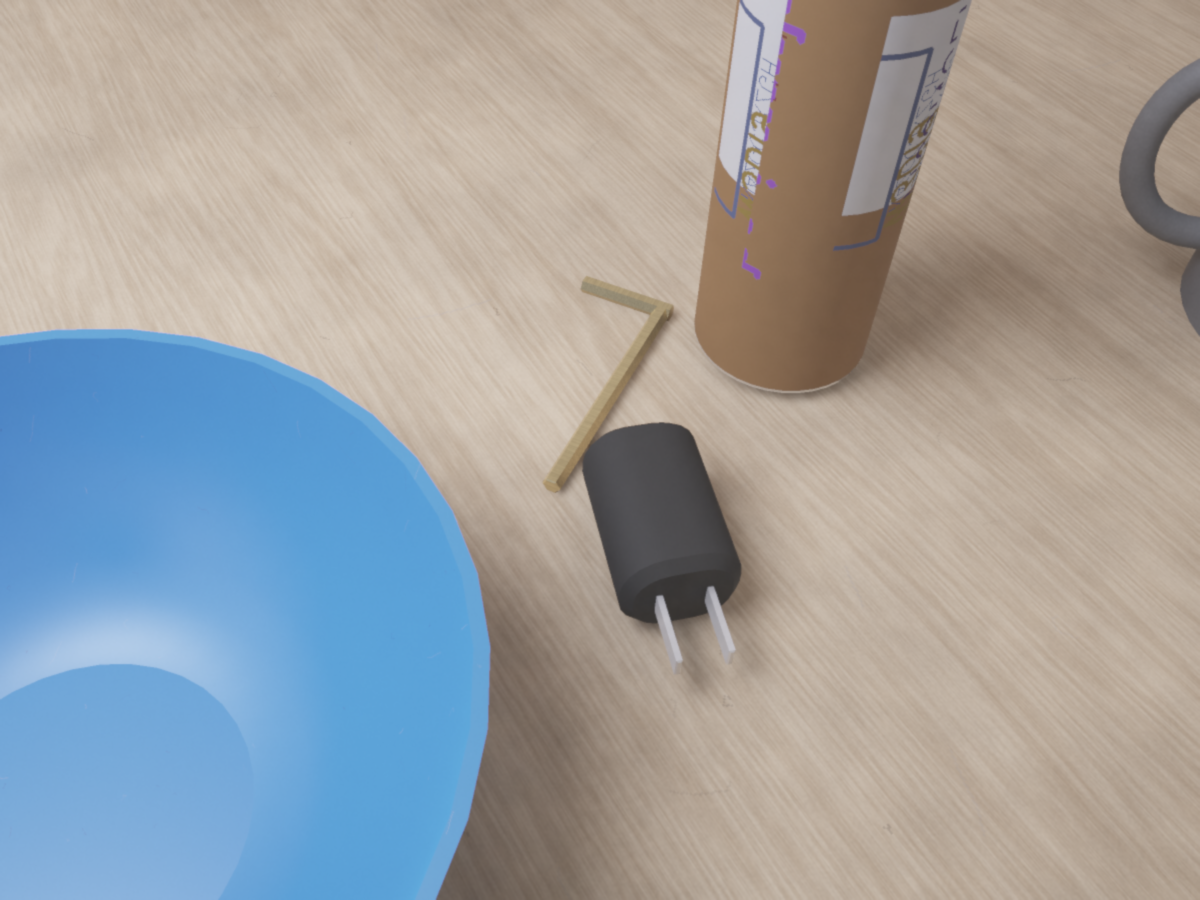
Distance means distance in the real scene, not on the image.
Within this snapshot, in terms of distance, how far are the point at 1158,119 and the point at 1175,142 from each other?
117 millimetres

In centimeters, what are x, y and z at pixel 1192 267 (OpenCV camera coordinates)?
(19.4, -6.0, 35.3)

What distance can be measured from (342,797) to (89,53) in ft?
1.129

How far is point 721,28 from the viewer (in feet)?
1.507

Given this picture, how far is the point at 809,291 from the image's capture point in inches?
11.33

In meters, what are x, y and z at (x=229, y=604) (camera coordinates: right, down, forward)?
(-0.089, 0.037, 0.258)

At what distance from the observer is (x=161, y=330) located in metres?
0.333

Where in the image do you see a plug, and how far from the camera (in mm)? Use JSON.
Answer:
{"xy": [662, 529], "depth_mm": 257}

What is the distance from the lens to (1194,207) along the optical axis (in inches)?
15.31

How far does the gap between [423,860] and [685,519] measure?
105 mm

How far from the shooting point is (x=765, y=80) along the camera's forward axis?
0.821 ft

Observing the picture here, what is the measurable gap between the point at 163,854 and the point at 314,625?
0.056 meters

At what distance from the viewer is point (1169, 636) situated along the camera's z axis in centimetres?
27.4

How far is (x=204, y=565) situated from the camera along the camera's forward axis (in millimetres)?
260

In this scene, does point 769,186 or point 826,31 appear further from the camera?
point 769,186

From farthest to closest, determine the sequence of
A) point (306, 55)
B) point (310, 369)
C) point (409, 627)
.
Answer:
point (306, 55) → point (310, 369) → point (409, 627)

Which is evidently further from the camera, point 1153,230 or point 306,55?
point 306,55

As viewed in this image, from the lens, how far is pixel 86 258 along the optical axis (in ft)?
1.158
